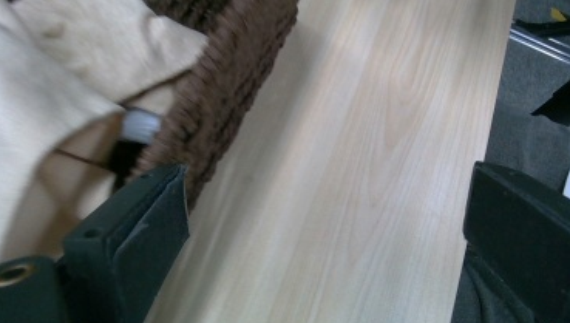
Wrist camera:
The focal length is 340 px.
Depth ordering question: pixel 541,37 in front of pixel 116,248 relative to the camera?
No.
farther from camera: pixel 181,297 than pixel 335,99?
No.
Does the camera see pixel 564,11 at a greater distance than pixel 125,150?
Yes.
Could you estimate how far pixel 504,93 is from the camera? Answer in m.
Approx. 1.066 m.
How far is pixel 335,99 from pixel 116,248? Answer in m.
Approx. 0.195 m.
